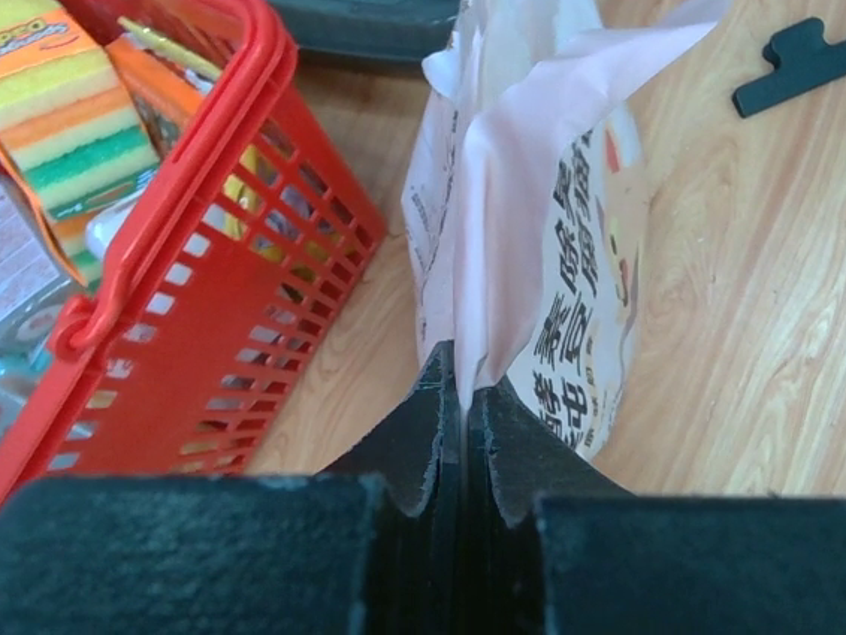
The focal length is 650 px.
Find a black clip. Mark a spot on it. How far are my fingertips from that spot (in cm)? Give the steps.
Where the fingertips would meet: pixel (464, 358), depth ≈ 14.9 cm
Black clip: pixel (809, 60), depth ≈ 42.8 cm
Forward = object depth − fingertip depth = 42.8 − 14.9 = 27.9 cm
Right of the fingertips ≈ 22.8 cm
Down from the fingertips ≈ -16.6 cm
Total distance = √(forward² + right² + down²) = √(27.9² + 22.8² + (-16.6)²) = 39.7 cm
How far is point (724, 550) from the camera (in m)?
0.032
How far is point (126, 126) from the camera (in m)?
0.384
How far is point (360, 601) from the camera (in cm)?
3.1
